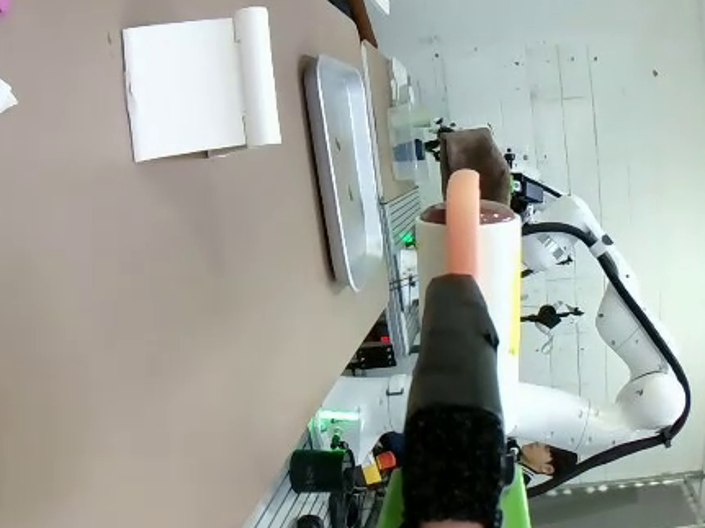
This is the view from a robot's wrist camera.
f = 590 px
Prompt: What is the distance between the camera and the spot at [372, 443]?
Response: 115.5 centimetres

Prompt: What is the distance between the camera and the spot at [148, 143]?
Response: 41.6 centimetres

Prompt: What is the distance between the camera and the spot at [686, 131]?
Response: 357.9 centimetres

